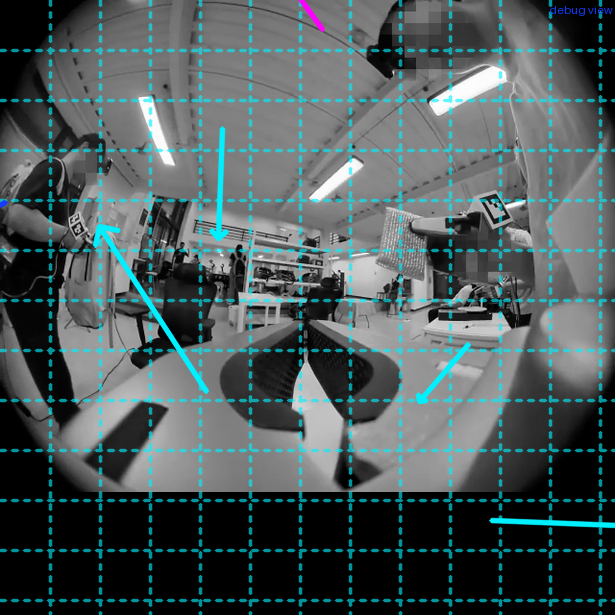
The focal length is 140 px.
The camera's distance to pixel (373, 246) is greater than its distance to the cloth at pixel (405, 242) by 17 ft.
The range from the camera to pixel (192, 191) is 9 ft.
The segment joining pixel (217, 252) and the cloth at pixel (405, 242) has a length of 22 ft.
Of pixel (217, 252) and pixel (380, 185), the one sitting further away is pixel (217, 252).
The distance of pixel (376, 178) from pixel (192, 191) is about 14 ft.
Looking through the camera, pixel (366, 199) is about 10 ft away.
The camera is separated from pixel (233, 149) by 6 ft.
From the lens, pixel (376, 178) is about 8 ft away.
